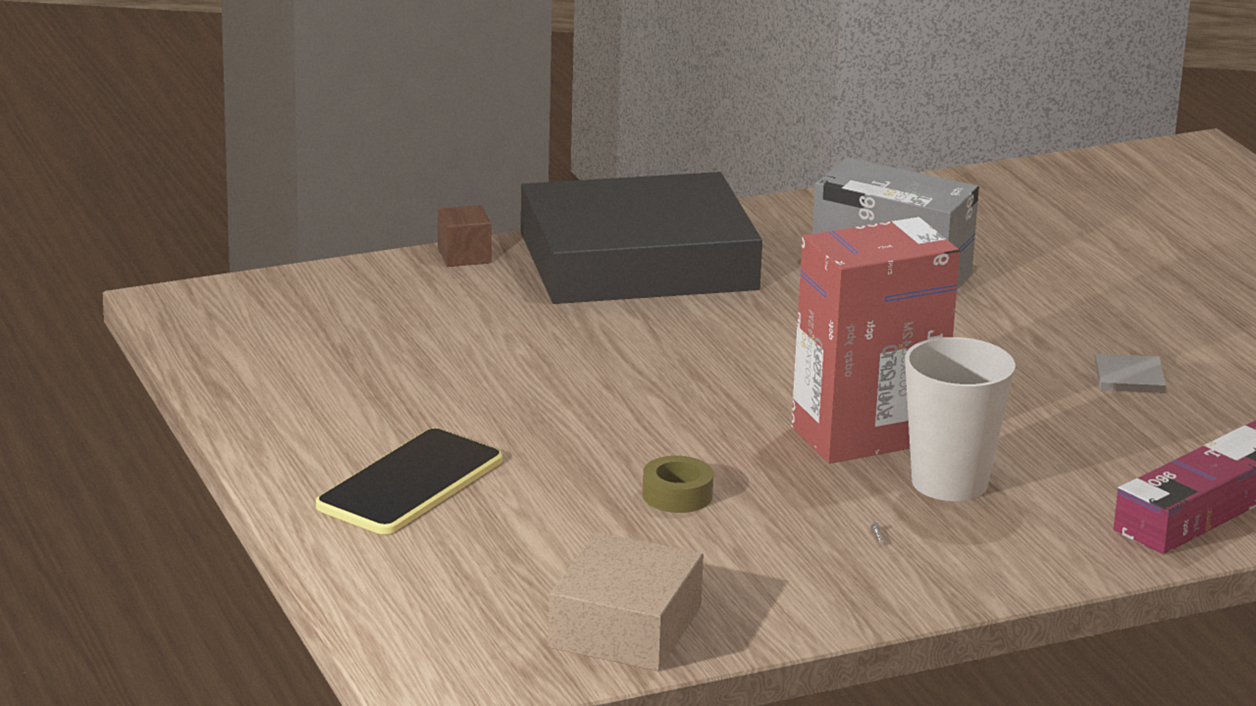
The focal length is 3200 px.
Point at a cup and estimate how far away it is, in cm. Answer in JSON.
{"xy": [955, 414], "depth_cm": 225.5}
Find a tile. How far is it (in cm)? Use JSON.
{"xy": [1129, 373], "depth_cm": 247.3}
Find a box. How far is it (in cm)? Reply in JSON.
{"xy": [866, 331], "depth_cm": 230.3}
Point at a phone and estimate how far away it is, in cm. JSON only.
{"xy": [408, 480], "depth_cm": 228.3}
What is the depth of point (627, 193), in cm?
265.8
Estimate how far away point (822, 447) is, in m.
2.35
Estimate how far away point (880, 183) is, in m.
2.60
